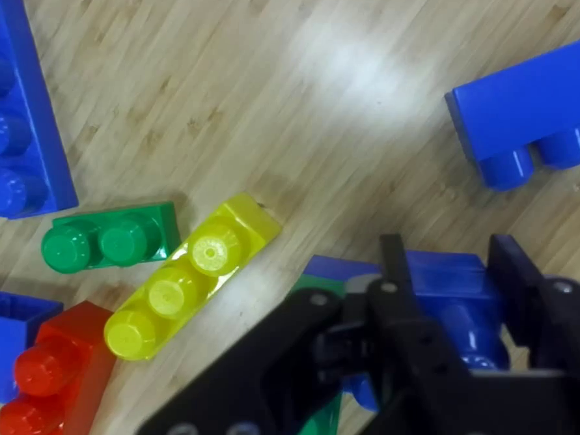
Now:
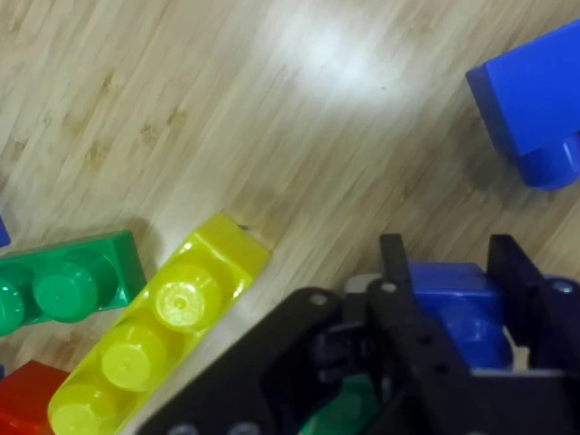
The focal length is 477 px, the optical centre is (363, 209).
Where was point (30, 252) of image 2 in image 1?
[94, 212]
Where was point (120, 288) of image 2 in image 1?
[162, 245]
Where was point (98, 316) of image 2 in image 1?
[143, 265]
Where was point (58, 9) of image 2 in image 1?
[133, 27]
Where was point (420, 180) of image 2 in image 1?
[403, 177]
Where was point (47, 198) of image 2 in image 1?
[110, 172]
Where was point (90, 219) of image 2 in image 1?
[142, 190]
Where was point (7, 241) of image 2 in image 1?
[76, 204]
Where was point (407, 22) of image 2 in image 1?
[400, 52]
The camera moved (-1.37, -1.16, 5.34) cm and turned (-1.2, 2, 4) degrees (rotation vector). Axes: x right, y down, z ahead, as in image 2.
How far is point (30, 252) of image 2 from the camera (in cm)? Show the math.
Match in image 1: (94, 212)
Lens distortion: small
Without the rotation = (94, 212) rotated by (1.2, -2, -4) degrees = (72, 222)
Parallax in x = 72 - 30 = 42 px
Pixels from centre = 72 - 363 = -291 px
Depth = (focal length · move right - pixels from centre · move ahead) / parallax = (477 · (-1.37) - (-291) · 5.34) / 42 = (-653.49 - (-1553.94)) / 42 = 900.45 / 42 = 21.4 cm
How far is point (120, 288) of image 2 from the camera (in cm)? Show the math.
Match in image 1: (162, 245)
Lens distortion: small
Without the rotation = (162, 245) rotated by (1.2, -2, -4) degrees = (145, 250)
Parallax in y = 250 - 288 = -38 px
Pixels from centre = 250 - 209 = 41 px
Depth = (focal length · move down - pixels from centre · move ahead) / parallax = (477 · (-1.16) - 41 · 5.34) / (-38) = (-553.32 - 218.94) / (-38) = -772.26 / (-38) = 20.3 cm
